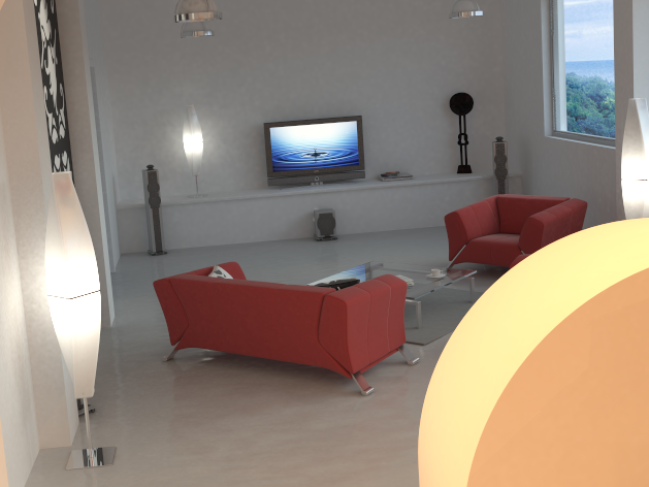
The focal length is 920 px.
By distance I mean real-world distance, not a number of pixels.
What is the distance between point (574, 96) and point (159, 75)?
5406 millimetres

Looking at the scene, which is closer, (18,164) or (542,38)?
(18,164)

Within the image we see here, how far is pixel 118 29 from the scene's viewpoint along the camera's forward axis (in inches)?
479

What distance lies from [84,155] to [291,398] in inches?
128

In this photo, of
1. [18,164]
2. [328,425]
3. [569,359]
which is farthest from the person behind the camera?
[328,425]

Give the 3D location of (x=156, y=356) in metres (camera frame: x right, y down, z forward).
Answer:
(-1.40, 0.94, 7.58)

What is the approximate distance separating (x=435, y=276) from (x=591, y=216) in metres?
2.93

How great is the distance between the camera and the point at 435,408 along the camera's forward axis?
2851 millimetres

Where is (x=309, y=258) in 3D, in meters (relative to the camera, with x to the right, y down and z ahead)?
(-0.19, 0.18, 11.09)

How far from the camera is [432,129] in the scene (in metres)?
13.0

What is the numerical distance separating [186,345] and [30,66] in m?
2.75

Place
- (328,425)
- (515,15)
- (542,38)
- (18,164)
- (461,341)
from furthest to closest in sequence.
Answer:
(515,15) → (542,38) → (328,425) → (18,164) → (461,341)

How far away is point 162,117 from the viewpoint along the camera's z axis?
40.9ft

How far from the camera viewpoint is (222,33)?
1237 cm

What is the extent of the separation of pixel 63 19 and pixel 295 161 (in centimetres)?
507

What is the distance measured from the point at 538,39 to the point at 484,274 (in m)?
3.58

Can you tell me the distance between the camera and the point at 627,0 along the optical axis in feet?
28.8

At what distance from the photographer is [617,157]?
9316mm

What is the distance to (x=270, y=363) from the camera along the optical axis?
7242 millimetres

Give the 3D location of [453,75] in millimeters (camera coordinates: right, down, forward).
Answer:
(1803, -2356, 12922)

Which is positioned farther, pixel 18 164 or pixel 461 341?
pixel 18 164

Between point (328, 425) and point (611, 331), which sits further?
point (328, 425)

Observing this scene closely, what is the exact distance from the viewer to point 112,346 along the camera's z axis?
7940 millimetres
